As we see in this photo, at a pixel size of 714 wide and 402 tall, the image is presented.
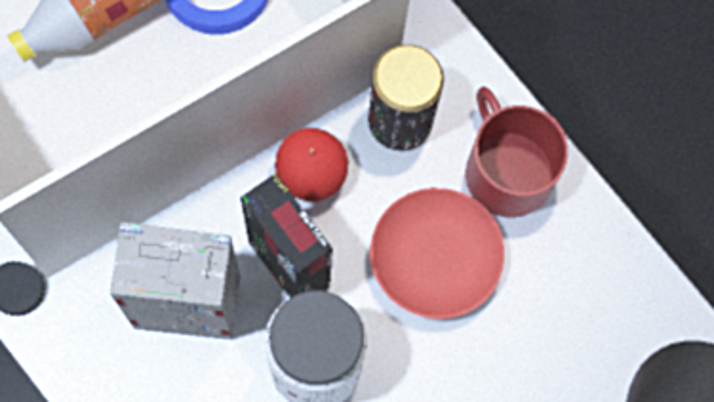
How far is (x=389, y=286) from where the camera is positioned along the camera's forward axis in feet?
4.143

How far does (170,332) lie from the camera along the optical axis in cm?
125.2

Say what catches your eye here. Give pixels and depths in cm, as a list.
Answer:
- can [404,96]: 120.7 cm
- jar [317,349]: 110.6 cm
- mug [515,157]: 131.9 cm
- cap [16,288]: 124.9 cm

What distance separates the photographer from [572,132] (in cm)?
201.4

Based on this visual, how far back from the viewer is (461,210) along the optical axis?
1291mm

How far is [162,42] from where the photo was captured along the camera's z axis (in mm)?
1341
